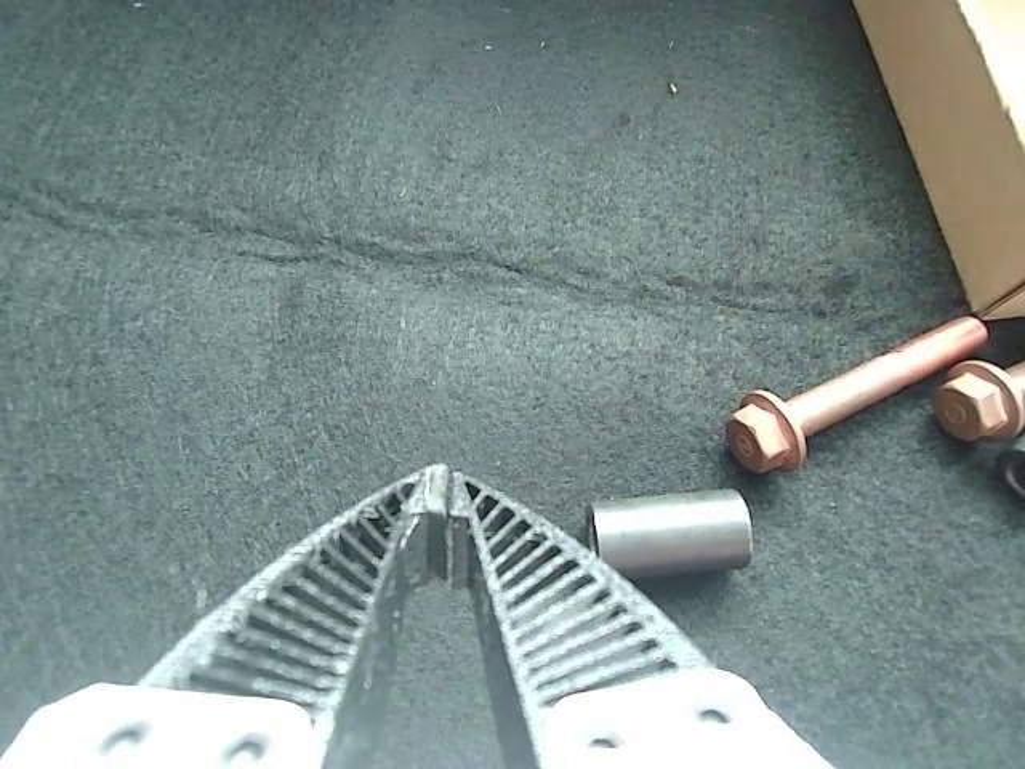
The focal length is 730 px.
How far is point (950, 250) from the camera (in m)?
0.195
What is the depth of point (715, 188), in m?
0.200
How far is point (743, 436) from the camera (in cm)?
15.9
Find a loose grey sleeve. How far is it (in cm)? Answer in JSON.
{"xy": [673, 534], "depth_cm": 14.4}
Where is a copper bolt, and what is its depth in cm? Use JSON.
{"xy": [848, 393], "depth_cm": 16.5}
